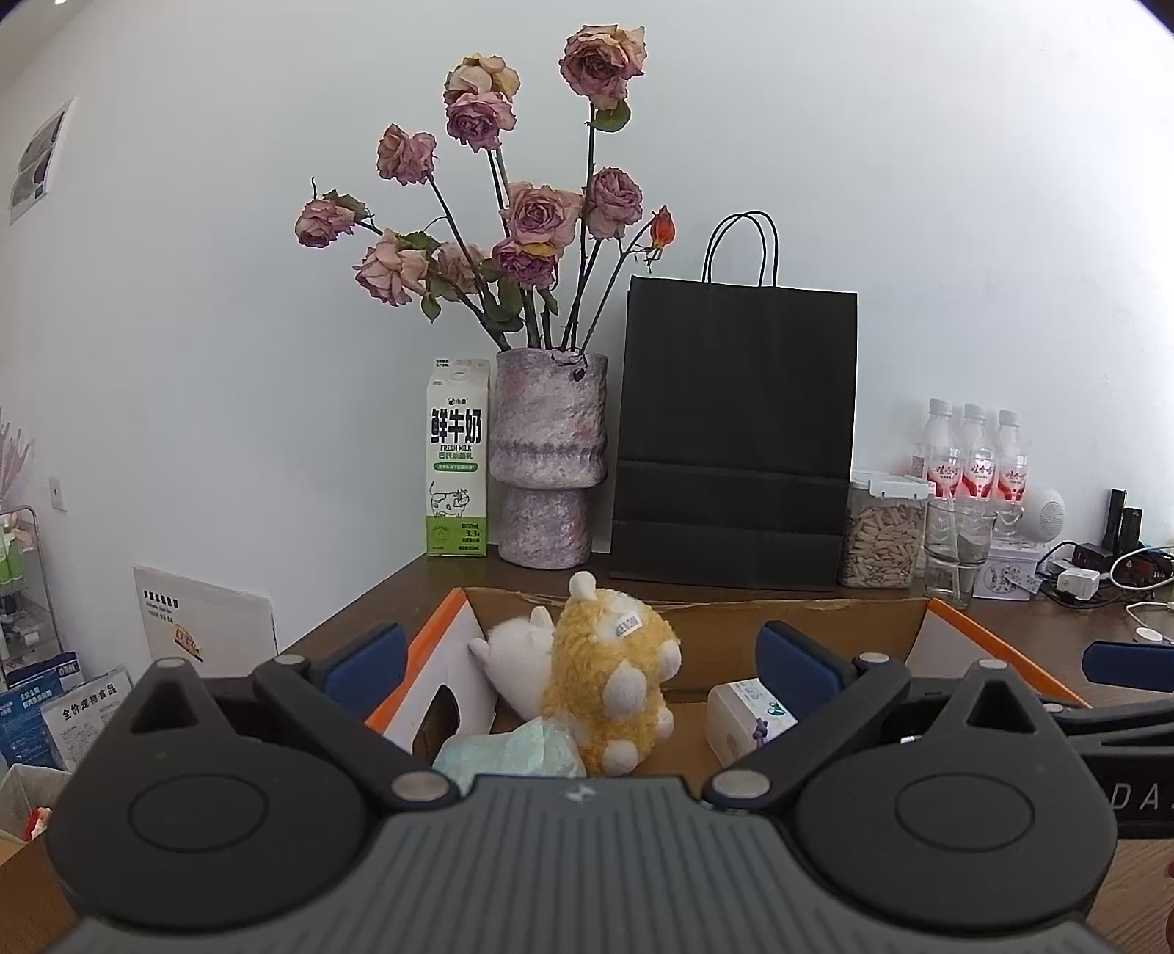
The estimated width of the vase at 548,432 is 12.8 centimeters.
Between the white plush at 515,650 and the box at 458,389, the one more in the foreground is the white plush.
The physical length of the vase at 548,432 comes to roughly 24.1 centimeters.
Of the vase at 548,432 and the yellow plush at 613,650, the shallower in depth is the yellow plush.
